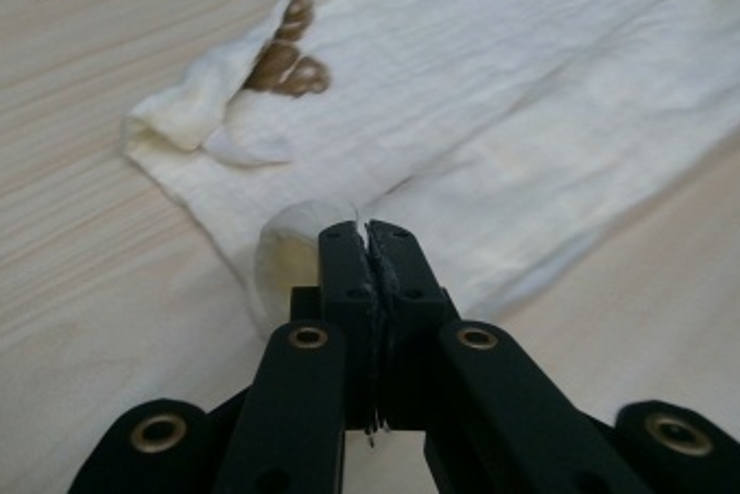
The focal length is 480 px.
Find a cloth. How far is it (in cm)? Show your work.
Location: (463, 106)
Edge pixels: (127, 149), (710, 149)
Apparent size = 710 - 127 = 583 px
True size ~ 23.4 cm
Depth = focal length * true size / apparent size = 480 * 23.4 / 583 = 19.3 cm
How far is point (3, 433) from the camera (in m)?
0.127
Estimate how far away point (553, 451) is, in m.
0.050
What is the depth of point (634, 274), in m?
0.161
